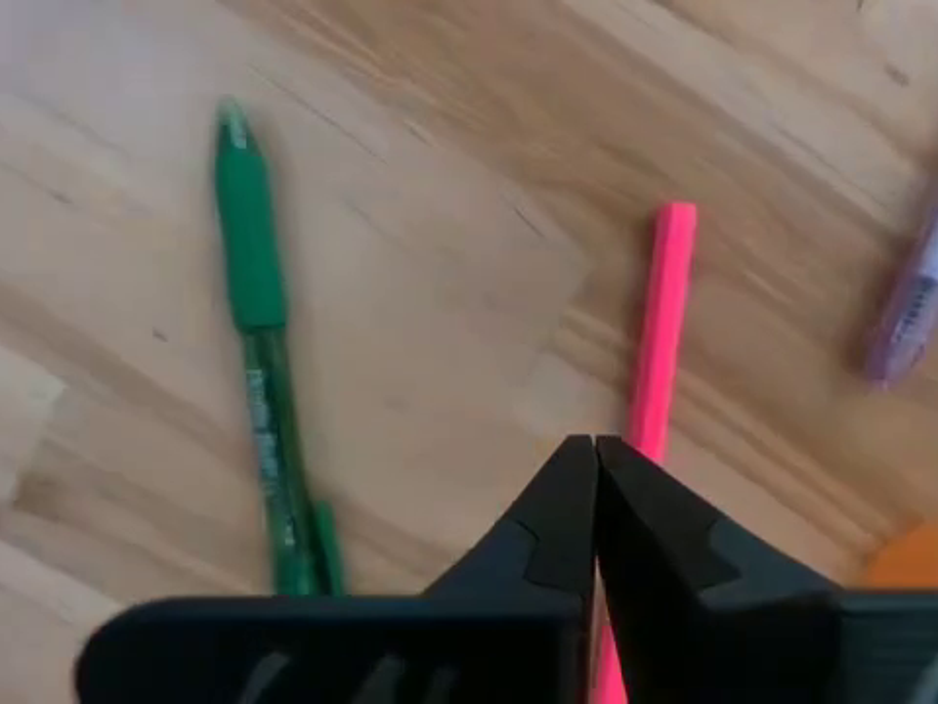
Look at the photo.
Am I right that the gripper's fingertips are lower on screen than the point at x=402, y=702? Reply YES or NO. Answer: NO.
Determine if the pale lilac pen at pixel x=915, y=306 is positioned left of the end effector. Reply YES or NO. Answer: NO.
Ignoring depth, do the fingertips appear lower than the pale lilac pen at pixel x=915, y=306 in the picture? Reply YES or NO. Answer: YES.
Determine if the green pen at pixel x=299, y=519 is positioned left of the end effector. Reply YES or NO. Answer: YES.
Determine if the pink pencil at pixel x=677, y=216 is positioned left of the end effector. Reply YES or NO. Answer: NO.
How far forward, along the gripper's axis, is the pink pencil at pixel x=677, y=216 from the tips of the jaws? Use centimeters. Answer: 3
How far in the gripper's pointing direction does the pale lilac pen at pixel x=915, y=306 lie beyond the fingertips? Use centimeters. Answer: 3
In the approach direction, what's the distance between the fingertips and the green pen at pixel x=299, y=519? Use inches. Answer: 1
